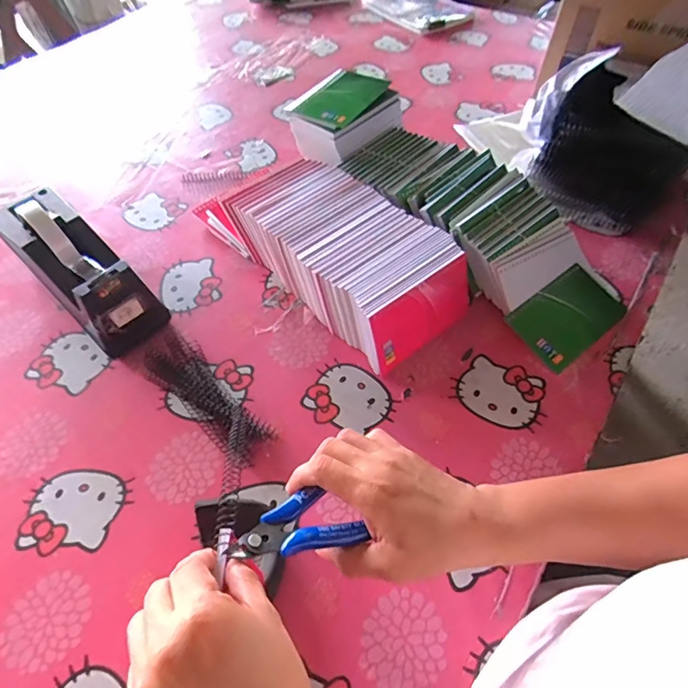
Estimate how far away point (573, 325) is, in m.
0.502
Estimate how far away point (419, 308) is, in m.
0.475
